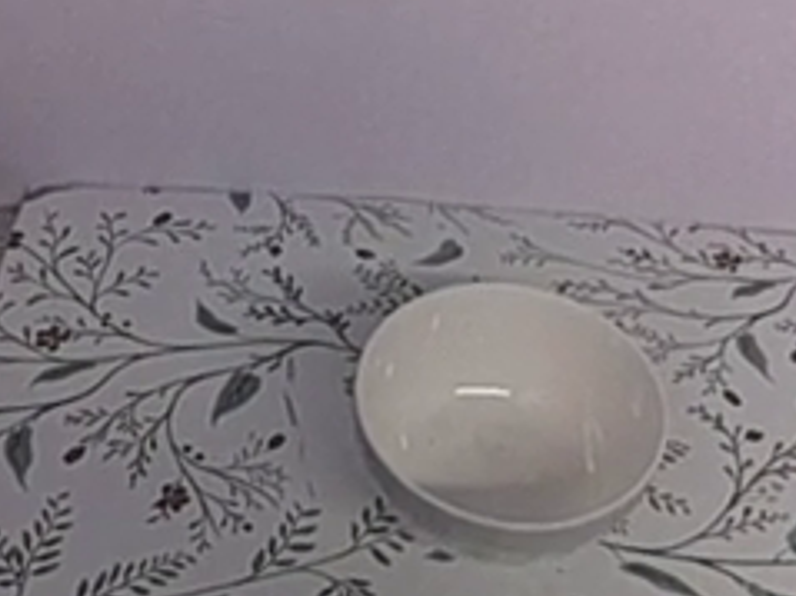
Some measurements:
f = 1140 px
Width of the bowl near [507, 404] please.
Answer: 0.114 meters
